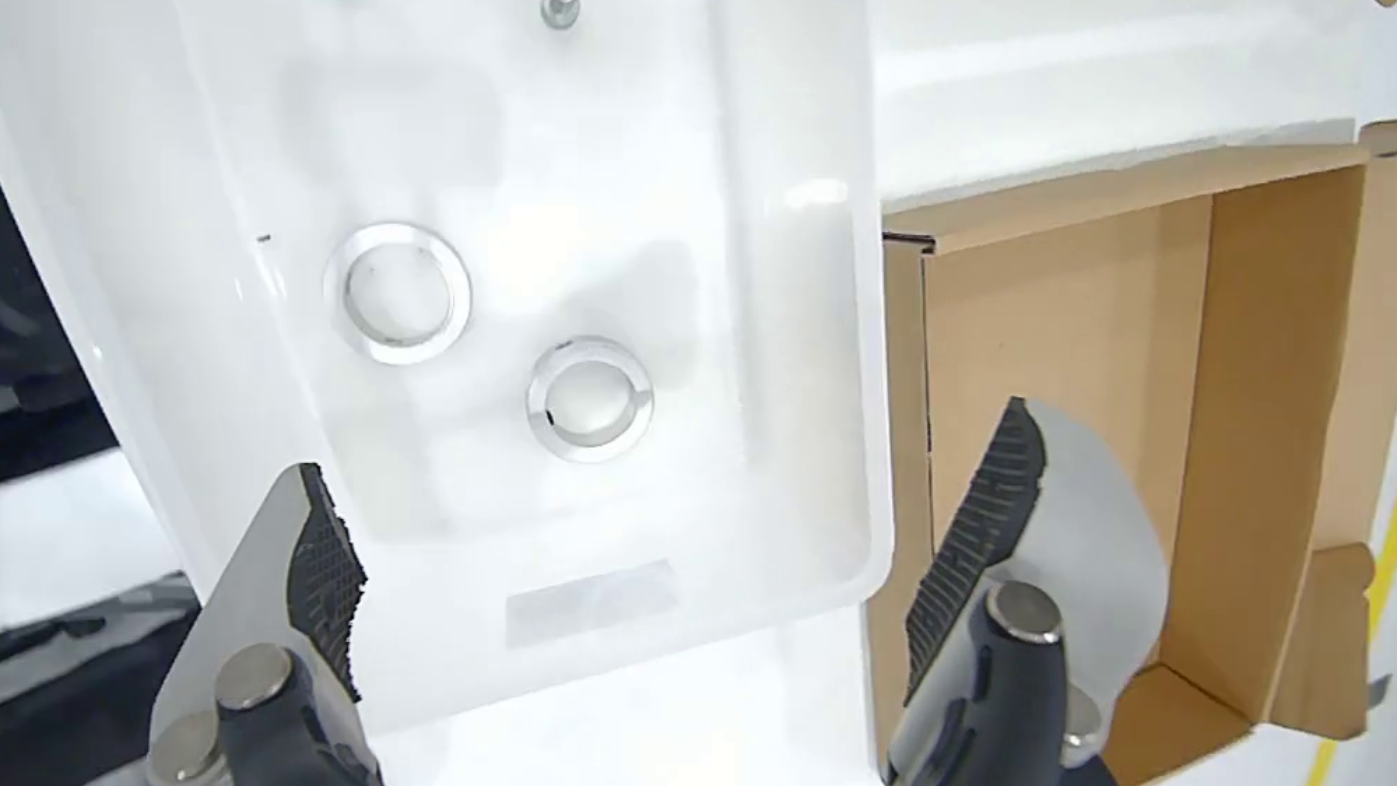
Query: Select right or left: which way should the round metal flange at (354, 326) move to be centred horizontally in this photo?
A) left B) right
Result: B
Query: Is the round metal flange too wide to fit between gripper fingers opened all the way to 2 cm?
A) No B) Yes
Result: B
